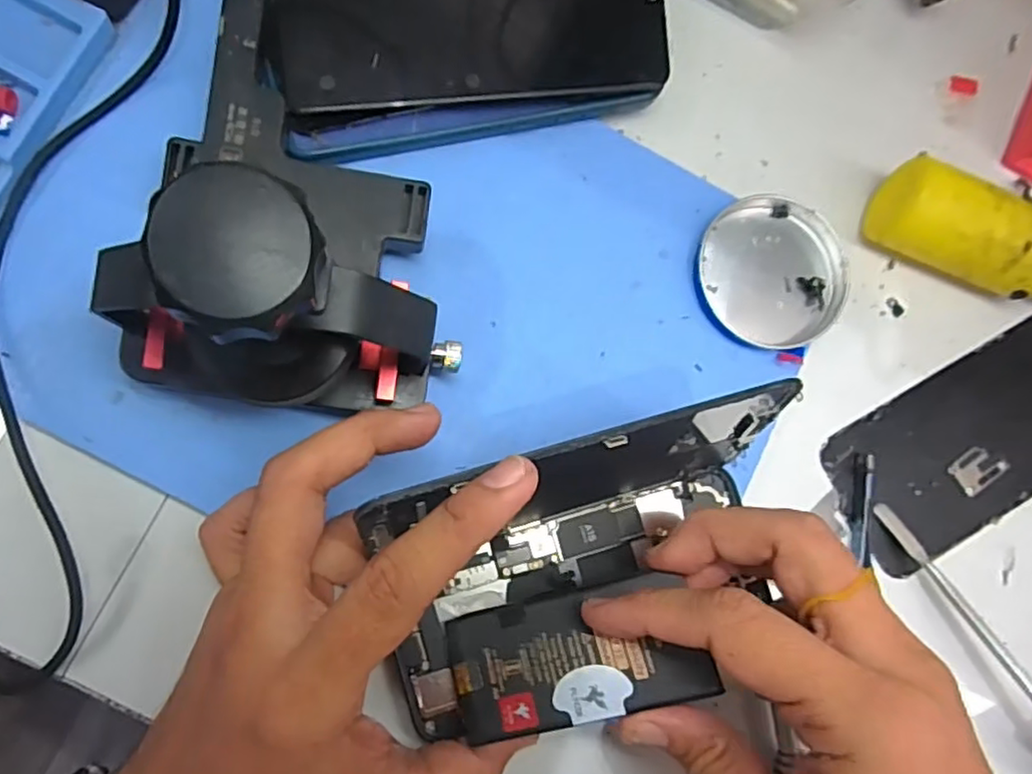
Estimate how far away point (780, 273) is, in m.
0.272
